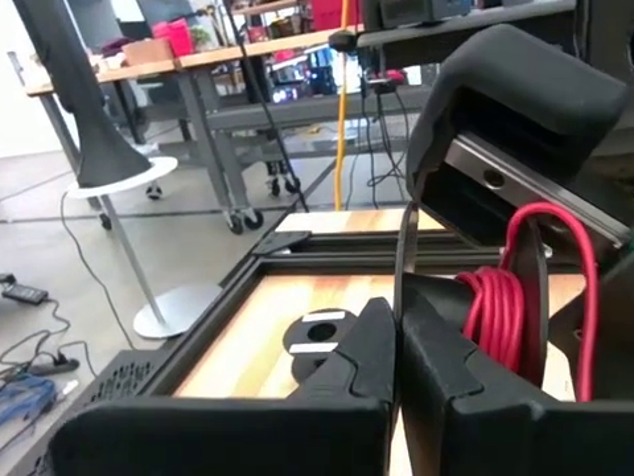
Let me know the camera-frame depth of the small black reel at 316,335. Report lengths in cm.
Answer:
~37.1 centimetres.
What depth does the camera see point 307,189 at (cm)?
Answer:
~299.9 centimetres.
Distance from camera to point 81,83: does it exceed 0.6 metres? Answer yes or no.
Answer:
Yes.
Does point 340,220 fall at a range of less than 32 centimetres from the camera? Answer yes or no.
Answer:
No.
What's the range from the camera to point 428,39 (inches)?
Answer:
~27.5 inches.
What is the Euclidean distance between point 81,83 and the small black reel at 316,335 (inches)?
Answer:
~59.2 inches.
